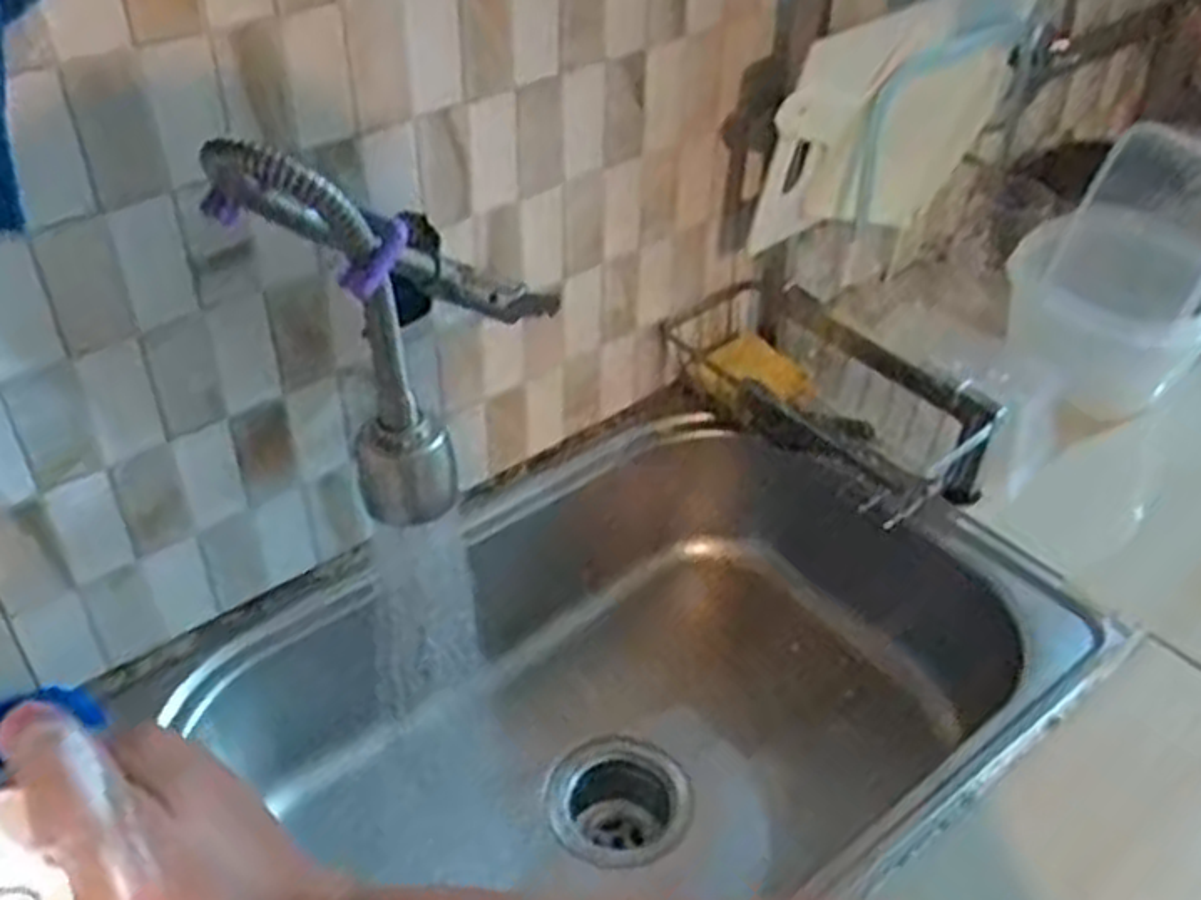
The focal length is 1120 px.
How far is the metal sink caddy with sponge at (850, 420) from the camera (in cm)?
86.3
